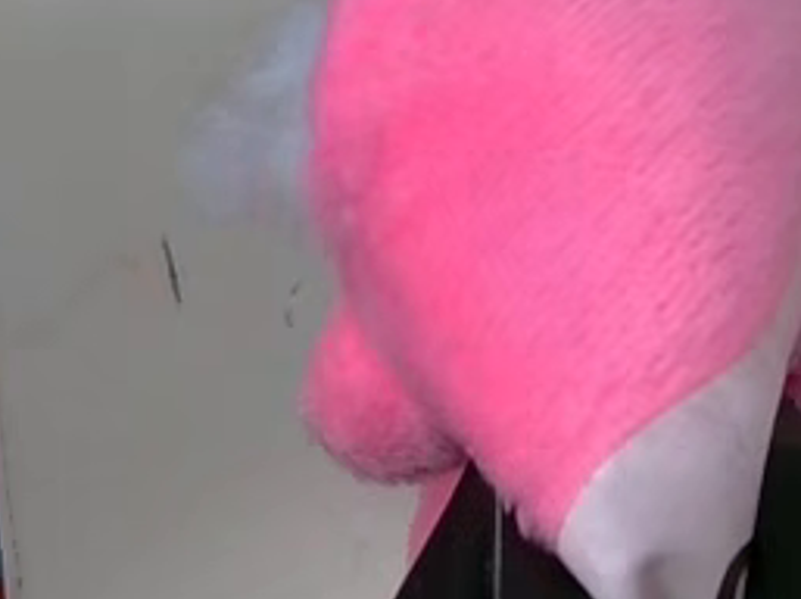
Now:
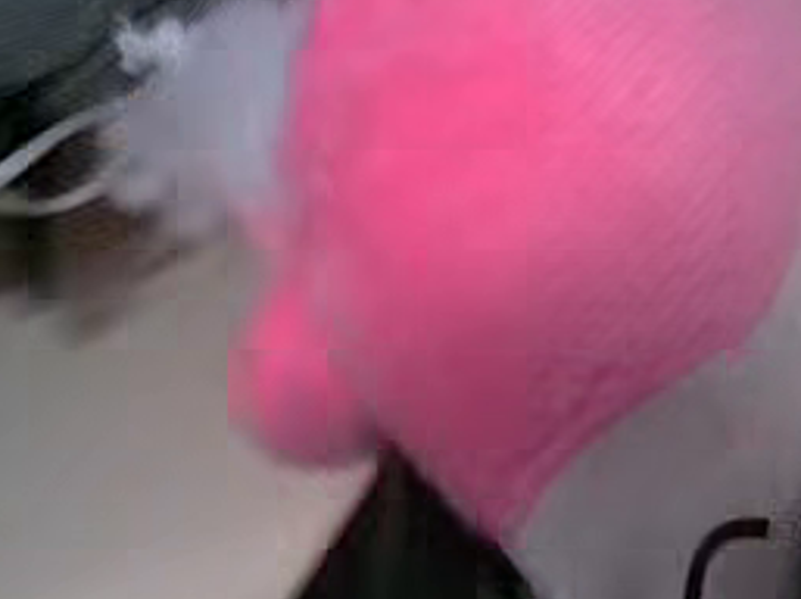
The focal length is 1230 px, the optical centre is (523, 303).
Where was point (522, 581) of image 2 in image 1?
on the gripper
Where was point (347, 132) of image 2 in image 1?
moved
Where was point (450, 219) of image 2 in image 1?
moved
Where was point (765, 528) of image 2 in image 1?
moved
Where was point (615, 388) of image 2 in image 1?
moved
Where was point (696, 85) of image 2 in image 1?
moved
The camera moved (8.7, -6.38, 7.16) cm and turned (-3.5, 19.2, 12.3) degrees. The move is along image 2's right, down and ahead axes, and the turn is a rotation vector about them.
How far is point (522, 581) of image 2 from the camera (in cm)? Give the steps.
In image 1: it moves with the camera, so can't triangulate
Estimated depth ≈ 6.6 cm
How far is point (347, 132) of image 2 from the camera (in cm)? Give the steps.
In image 1: it moved, so can't triangulate
Estimated depth ≈ 6.9 cm
